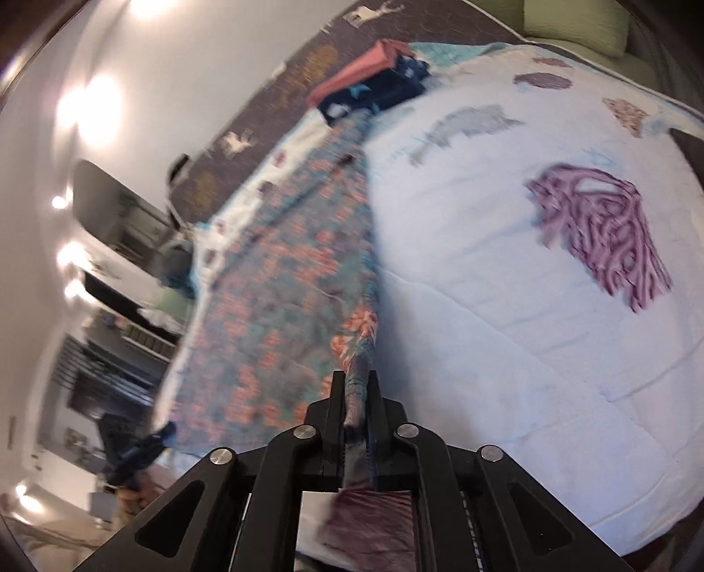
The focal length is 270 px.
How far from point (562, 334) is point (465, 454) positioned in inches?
2.43

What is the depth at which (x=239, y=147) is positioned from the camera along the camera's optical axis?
1.14m

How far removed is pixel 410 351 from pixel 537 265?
0.07m

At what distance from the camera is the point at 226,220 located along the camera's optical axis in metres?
1.20

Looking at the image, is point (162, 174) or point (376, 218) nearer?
point (376, 218)

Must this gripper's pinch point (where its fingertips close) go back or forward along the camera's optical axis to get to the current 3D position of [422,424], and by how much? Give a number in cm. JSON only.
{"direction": "back", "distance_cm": 2.3}

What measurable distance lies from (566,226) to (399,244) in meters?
0.10

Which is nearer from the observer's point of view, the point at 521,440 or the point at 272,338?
the point at 521,440

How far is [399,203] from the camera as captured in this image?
195 millimetres

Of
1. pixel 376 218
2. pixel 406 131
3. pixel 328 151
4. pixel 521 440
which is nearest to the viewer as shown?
pixel 521 440

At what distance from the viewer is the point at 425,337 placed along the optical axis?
12.6 cm

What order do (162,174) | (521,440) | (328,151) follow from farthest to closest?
1. (162,174)
2. (328,151)
3. (521,440)

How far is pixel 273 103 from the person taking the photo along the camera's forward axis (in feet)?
3.22

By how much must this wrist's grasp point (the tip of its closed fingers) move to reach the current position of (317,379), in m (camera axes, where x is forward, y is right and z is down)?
(0.027, -0.023, 0.005)

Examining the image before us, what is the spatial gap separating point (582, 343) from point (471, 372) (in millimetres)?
50

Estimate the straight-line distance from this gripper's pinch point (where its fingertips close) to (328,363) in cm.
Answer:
3.2

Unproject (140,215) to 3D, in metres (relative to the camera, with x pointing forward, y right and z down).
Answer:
(2.875, -3.118, -1.362)

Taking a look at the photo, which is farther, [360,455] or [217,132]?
[217,132]

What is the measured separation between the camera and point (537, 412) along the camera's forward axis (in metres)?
0.08

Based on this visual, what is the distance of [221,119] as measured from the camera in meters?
1.17

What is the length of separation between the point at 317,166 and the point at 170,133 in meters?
1.67

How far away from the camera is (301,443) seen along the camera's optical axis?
7.1 cm

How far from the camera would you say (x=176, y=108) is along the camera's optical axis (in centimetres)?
104.7

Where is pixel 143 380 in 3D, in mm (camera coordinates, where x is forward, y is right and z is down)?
(3301, -3403, 1163)

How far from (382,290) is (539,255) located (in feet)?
0.30

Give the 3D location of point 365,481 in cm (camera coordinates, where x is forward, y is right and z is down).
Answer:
(11.0, 0.6, 8.2)

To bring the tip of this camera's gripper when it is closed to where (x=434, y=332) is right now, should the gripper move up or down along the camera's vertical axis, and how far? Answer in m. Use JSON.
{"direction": "up", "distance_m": 0.025}
